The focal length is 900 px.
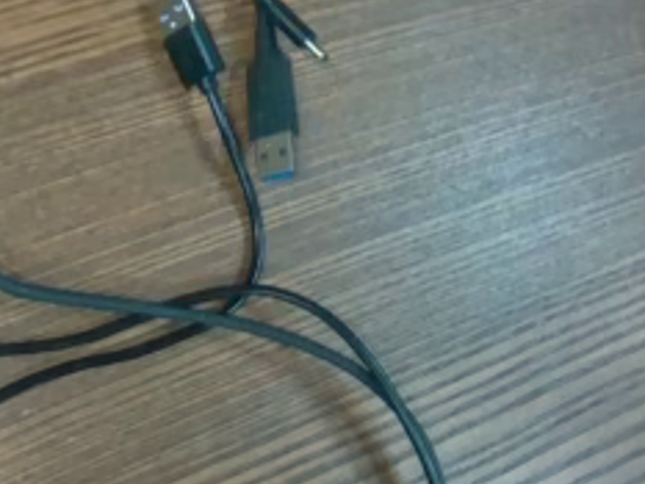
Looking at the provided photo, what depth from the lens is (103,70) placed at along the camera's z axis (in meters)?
0.26

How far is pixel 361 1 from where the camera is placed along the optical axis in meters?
0.30

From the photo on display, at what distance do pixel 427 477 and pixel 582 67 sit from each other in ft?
0.51

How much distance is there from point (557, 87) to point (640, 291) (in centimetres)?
7.8

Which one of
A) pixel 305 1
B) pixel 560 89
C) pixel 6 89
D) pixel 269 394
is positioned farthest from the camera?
pixel 560 89

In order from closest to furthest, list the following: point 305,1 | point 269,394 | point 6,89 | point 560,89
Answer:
point 6,89 → point 269,394 → point 305,1 → point 560,89

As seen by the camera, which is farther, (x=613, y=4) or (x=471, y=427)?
(x=613, y=4)

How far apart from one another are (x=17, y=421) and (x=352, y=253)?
0.12m

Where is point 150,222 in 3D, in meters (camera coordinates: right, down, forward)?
(-0.051, -0.006, 0.264)

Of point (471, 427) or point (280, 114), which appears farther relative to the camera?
point (471, 427)

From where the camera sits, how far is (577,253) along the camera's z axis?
1.082 feet

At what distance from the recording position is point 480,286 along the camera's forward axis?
31.1 centimetres

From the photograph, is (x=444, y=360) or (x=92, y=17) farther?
(x=444, y=360)

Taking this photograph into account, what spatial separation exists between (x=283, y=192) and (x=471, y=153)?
0.07 metres

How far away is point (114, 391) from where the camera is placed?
25.3cm

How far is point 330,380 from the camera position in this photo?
28.4 cm

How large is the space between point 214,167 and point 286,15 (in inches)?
2.08

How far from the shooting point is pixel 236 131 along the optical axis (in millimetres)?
280

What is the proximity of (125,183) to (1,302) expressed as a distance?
5.1cm

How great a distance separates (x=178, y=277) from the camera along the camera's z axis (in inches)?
10.47

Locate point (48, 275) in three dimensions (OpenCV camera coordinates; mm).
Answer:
(-78, 9, 249)

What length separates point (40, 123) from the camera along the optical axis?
0.25 meters

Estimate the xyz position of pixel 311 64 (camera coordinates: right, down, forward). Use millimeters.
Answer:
(-5, -56, 294)
